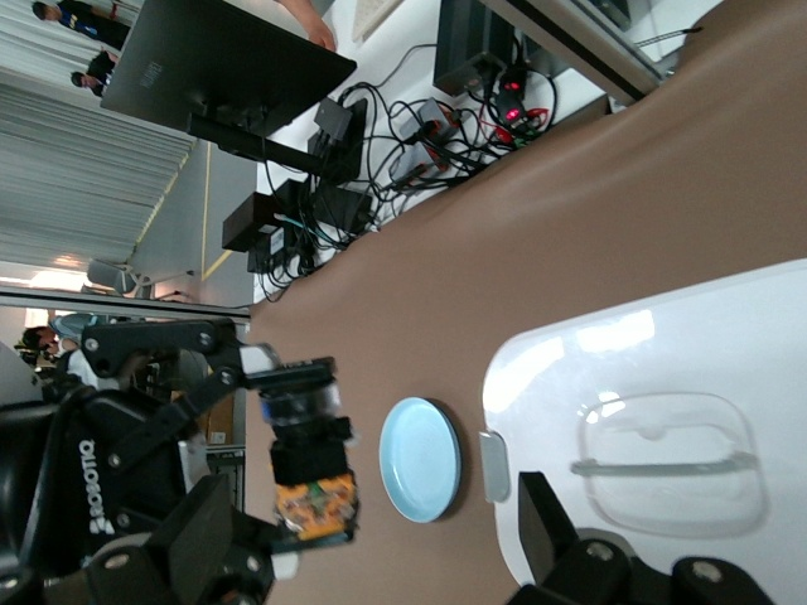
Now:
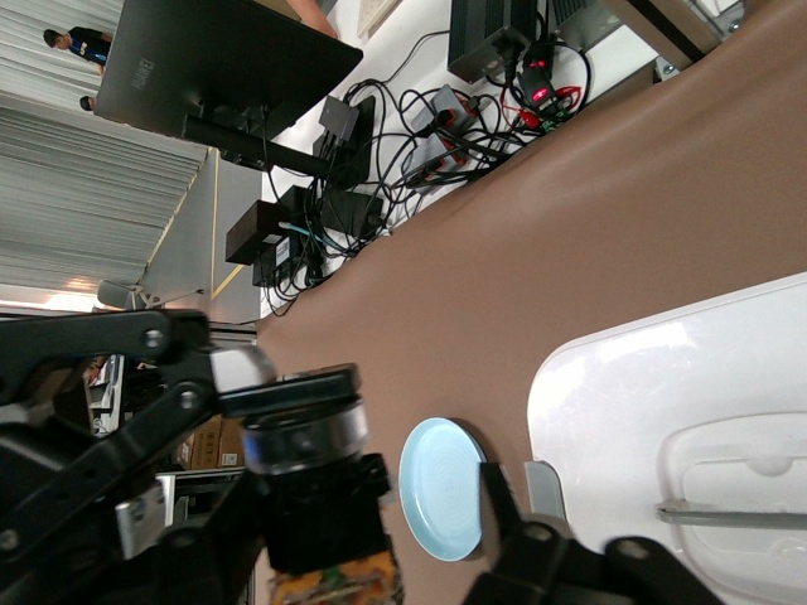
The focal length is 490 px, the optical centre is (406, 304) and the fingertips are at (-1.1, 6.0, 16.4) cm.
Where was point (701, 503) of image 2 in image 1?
[606, 461]
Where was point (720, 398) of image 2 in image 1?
[624, 382]
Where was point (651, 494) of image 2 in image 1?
[571, 455]
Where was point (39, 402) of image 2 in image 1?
[124, 376]
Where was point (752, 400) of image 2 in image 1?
[647, 383]
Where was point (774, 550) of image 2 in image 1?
[650, 493]
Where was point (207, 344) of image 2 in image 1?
[235, 341]
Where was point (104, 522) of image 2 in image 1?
[171, 453]
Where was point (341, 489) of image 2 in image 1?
[321, 436]
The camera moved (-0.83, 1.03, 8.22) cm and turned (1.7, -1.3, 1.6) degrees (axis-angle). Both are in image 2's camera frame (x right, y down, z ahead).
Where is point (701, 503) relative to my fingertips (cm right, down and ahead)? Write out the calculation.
Match in image 1: (606, 461)
Lens distortion: small
Corrected for the turn = (606, 461) rotated by (-1.7, 1.3, -1.6) degrees = (626, 473)
Shift in x = 626 - 701 = -75 px
Pixels from centre = 626 - 406 = 220 px
Depth = (focal length * move right - pixels from centre * move ahead) / shift = (490 * (-0.83) - 220 * 8.22) / (-75) = (-406.7 - 1808.4) / (-75) = -2215.1 / (-75) = 29.5 cm
Right of the camera: about 18.0 cm
Down from the camera: about 12.2 cm
From the fingertips = (right, down, depth) - fingertips = (18.0, 12.2, 29.5) - (-1.1, 6.0, 16.4) = (19.1, 6.2, 13.1) cm
Between the fingers? no
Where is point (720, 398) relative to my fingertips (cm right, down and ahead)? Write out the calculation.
Match in image 1: (624, 382)
Lens distortion: small
Corrected for the turn = (624, 382) rotated by (-1.7, 1.3, -1.6) degrees = (641, 391)
Shift in x = 641 - 720 = -79 px
Pixels from centre = 641 - 406 = 235 px
Depth = (focal length * move right - pixels from centre * move ahead) / shift = (490 * (-0.83) - 235 * 8.22) / (-79) = (-406.7 - 1931.7) / (-79) = -2338.4 / (-79) = 29.6 cm
Right of the camera: about 19.2 cm
Down from the camera: about 5.8 cm
From the fingertips = (right, down, depth) - fingertips = (19.2, 5.8, 29.6) - (-1.1, 6.0, 16.4) = (20.3, -0.2, 13.2) cm
Between the fingers? no
